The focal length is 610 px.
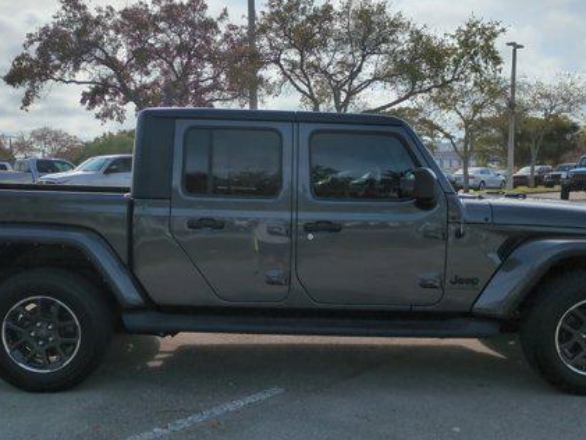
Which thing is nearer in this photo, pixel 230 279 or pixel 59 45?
pixel 230 279

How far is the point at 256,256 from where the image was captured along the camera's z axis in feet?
14.0

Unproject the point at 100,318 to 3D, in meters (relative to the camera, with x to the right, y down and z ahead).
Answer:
(-1.34, 0.68, 4.19)

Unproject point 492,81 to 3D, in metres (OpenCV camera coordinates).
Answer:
(7.12, -4.95, 22.73)

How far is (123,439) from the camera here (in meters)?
3.50

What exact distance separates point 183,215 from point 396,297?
1599 mm

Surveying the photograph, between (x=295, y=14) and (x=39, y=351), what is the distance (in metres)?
16.6

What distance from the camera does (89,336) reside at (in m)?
4.16

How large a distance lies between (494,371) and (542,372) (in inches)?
23.1

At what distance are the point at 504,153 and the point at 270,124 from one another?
6198 centimetres

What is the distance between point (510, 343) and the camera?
560cm

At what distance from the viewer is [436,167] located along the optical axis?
4.50 m

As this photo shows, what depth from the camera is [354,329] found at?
423cm

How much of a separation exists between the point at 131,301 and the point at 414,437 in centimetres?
205

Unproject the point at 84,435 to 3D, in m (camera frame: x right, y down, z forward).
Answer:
(-1.24, 1.28, 3.54)

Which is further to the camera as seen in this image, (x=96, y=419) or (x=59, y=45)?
(x=59, y=45)

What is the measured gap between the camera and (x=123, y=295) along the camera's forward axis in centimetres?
415

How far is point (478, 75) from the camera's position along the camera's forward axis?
20.7m

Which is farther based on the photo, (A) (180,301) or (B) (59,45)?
(B) (59,45)

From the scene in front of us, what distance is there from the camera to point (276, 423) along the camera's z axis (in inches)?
147

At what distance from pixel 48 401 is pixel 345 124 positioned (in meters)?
2.82
